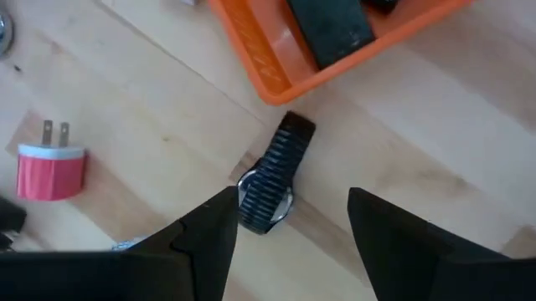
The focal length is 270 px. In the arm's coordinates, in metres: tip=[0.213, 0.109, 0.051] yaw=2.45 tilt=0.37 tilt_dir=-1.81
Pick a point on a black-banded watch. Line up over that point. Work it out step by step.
Black-banded watch: at (272, 181)
Spot straight below the gripper: (302, 177)
Gap right in the picture ≈ -0.015 m
Gap up in the picture ≈ 0.001 m
Picture right, in the arm's axes = (cos(yaw), sin(yaw)) = (cos(2.45), sin(2.45)) = (-0.770, 0.638)
Picture up, in the arm's axes = (-sin(yaw), cos(yaw)) = (-0.638, -0.770)
Move = gap right * picture right + gap up * picture up = -0.015 * (-0.770, 0.638) + 0.001 * (-0.638, -0.770) = (0.011, -0.010) m
New position = tip + move = (0.213, 0.109) + (0.011, -0.010) = (0.224, 0.099) m
Distance to move = sqrt(0.011^2 + (-0.010)^2) = 0.015 m
Lined up before the move (within 0.02 m)? 0.015 < 0.02, so yes
